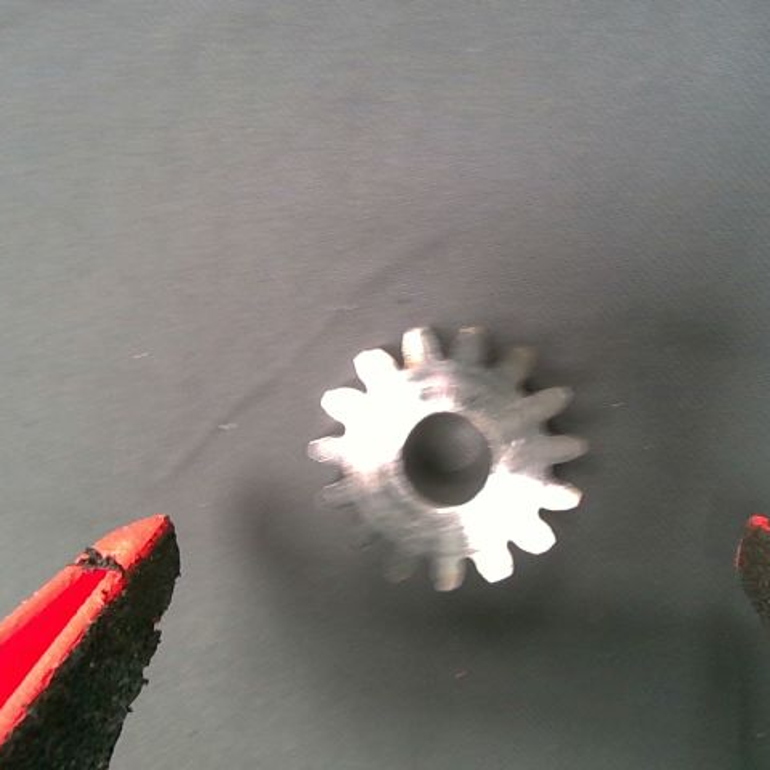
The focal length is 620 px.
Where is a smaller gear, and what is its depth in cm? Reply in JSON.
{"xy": [446, 453], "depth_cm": 11.0}
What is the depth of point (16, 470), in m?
0.12
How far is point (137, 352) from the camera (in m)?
0.12
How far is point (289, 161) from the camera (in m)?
0.11
